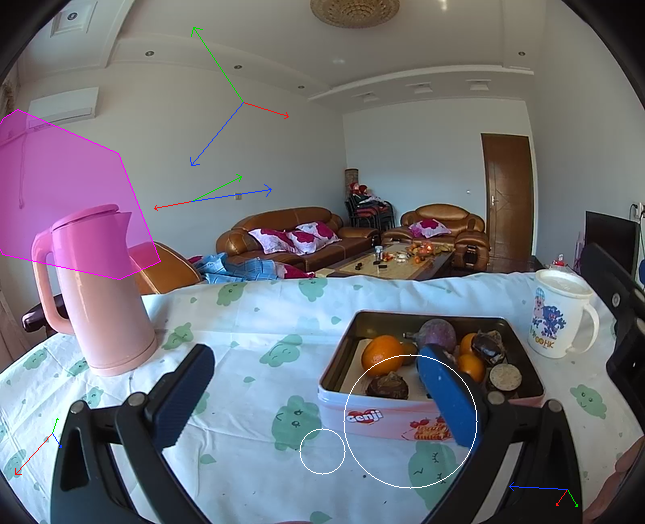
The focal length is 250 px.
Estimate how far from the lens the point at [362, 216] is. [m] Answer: 3.96 meters.
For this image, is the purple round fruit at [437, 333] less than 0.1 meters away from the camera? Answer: No.
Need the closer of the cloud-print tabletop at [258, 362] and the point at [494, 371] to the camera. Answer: The point at [494, 371].
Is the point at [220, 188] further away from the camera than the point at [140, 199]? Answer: Yes.
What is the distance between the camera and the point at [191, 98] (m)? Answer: 2.01 meters.
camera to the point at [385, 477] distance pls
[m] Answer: 0.13 meters.
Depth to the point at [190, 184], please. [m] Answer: 2.27 meters.
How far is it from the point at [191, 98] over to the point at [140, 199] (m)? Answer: 1.33 meters.
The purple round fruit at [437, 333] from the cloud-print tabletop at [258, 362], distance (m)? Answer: 0.22 meters.
